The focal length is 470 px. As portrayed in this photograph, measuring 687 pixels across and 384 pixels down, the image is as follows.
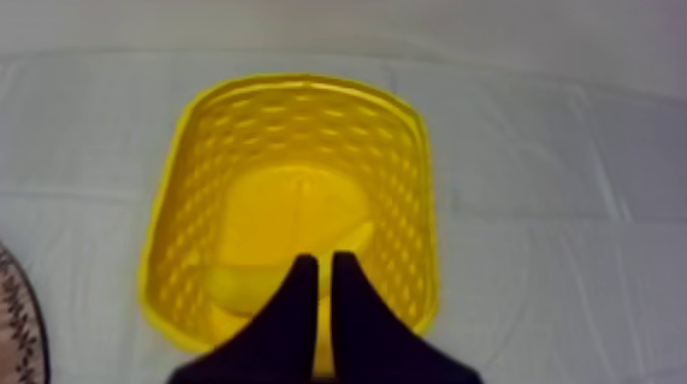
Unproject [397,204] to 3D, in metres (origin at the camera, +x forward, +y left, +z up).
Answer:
(0.366, -0.042, -0.009)

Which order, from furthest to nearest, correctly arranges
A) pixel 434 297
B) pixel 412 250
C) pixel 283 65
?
pixel 283 65, pixel 412 250, pixel 434 297

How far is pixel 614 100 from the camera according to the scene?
54.2cm

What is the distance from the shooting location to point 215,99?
1.096ft

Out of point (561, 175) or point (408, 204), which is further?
point (561, 175)

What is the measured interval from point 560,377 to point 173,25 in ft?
1.742

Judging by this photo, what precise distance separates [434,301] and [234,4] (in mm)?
376

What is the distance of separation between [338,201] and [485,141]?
17.6 centimetres

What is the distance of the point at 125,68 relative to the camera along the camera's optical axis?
474mm

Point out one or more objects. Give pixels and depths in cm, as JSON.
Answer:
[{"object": "yellow basket", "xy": [171, 216], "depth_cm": 29.8}]

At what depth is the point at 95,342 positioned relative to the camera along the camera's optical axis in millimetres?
325

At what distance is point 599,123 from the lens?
0.515 meters

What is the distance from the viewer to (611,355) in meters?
0.365

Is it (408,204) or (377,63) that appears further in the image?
(377,63)

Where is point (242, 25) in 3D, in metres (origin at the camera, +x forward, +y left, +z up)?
(0.488, 0.112, 0.184)

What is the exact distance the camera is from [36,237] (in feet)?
1.187

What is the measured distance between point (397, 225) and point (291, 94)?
0.430 feet

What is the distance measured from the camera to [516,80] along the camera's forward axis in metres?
0.534
